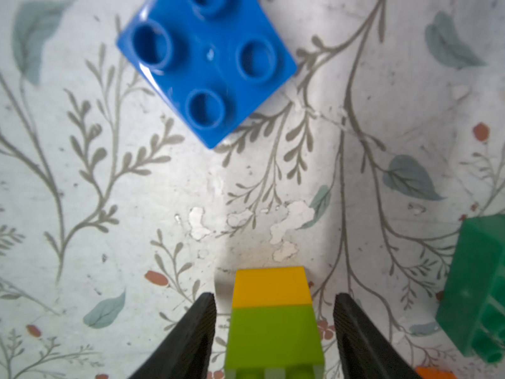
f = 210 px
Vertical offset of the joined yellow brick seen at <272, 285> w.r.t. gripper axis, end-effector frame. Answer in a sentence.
Move 1.2 cm up.
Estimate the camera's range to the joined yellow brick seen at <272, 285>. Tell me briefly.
About 9.1 cm from the camera.
